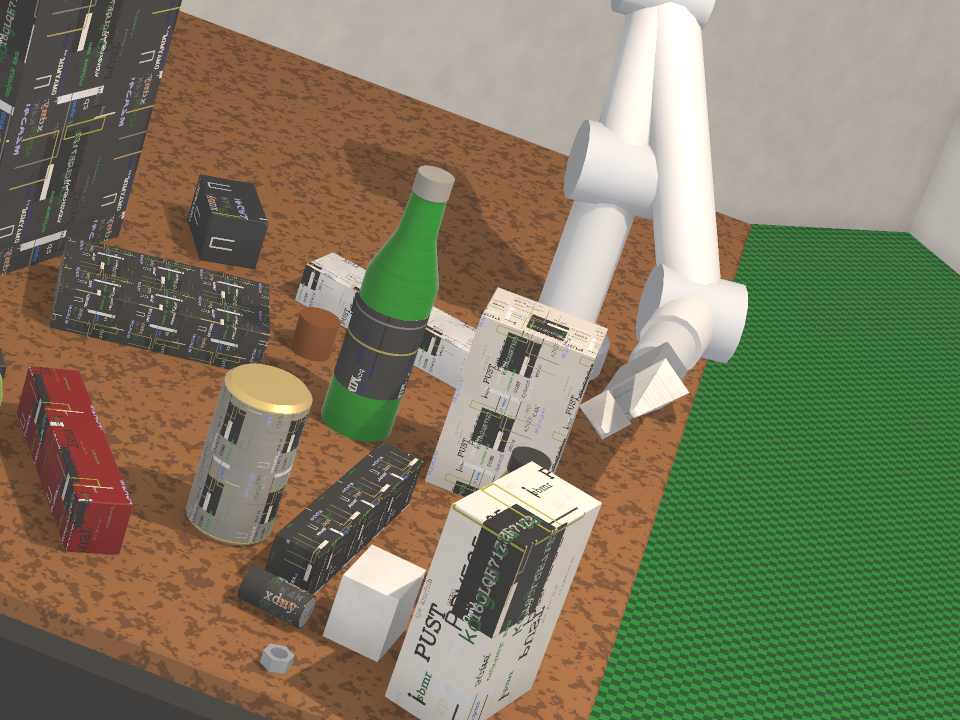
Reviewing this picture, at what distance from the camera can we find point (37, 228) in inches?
85.19

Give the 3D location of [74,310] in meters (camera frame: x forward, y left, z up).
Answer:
(2.092, 0.331, 0.040)

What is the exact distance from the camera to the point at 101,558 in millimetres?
1822

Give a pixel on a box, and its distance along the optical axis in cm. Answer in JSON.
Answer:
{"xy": [344, 518], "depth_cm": 188.7}

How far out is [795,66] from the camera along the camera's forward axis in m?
5.286

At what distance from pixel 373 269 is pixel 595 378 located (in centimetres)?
35.5

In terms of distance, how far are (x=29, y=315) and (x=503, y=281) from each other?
52.5 cm

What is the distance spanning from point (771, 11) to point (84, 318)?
328.0 centimetres

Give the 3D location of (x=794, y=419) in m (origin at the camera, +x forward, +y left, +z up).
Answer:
(4.673, -0.573, -0.108)

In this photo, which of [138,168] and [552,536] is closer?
[552,536]

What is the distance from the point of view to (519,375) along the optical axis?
2.008 metres

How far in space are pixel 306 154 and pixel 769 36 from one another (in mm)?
2775

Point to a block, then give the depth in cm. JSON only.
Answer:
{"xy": [374, 603], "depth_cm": 179.7}

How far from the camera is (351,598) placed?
1.802m

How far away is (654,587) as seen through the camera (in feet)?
13.055

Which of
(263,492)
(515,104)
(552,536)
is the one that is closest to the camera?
(552,536)

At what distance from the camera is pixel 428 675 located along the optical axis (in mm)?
1753

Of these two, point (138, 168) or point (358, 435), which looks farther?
point (138, 168)

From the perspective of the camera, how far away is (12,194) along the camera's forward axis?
2107 mm
